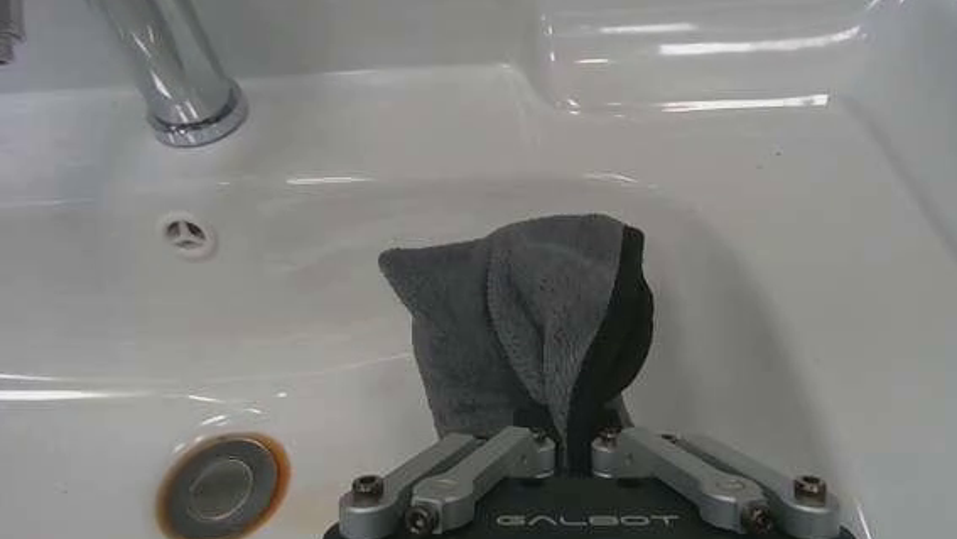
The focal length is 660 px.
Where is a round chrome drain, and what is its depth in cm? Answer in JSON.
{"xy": [227, 484], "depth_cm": 34.5}
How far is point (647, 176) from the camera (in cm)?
31.2
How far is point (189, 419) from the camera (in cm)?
35.9
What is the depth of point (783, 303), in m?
0.260
